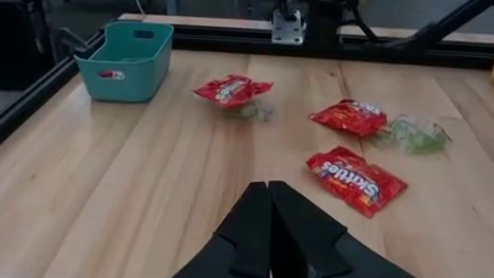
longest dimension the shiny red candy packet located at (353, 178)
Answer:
It comes to about 8.2 centimetres.
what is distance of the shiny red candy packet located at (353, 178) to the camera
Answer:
Close to 36.6 centimetres.
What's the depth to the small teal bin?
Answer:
The small teal bin sits about 47.1 centimetres away.
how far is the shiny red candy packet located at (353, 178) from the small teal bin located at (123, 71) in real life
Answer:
Roughly 28.7 centimetres in a straight line.
